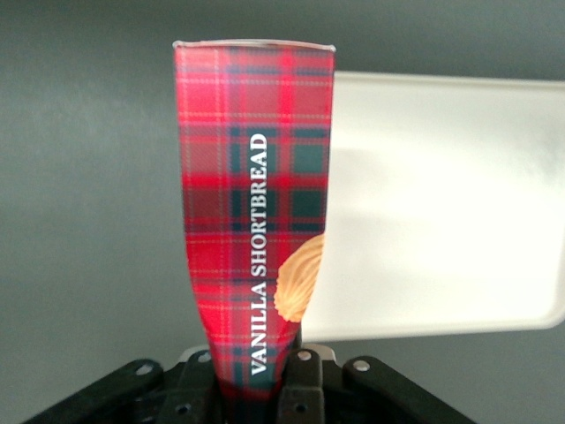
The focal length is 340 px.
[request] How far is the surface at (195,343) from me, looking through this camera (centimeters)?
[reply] Maybe 34.4 cm.
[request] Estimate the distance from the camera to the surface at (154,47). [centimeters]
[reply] Estimated at 30.6 cm.
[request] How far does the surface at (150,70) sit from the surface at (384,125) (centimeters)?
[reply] They're about 22.7 cm apart.
